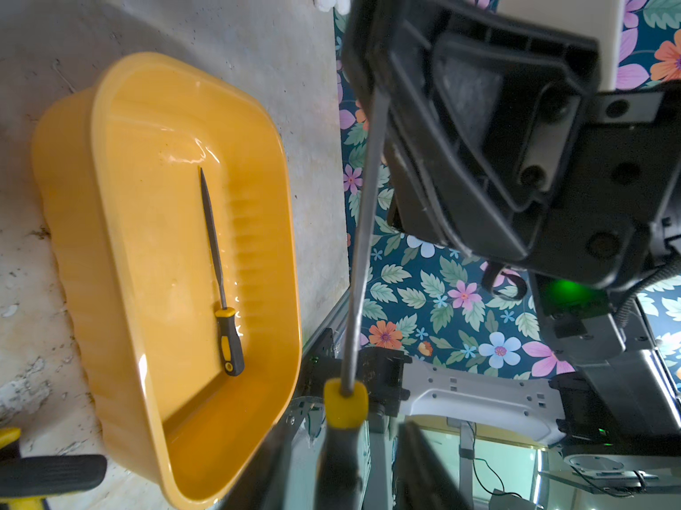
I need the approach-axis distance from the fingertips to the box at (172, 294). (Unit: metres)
~0.135 m

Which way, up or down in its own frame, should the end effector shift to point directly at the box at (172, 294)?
down

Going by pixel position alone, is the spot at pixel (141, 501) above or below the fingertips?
below

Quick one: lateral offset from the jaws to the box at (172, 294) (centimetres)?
left 13.6 cm

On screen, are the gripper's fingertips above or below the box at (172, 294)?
below

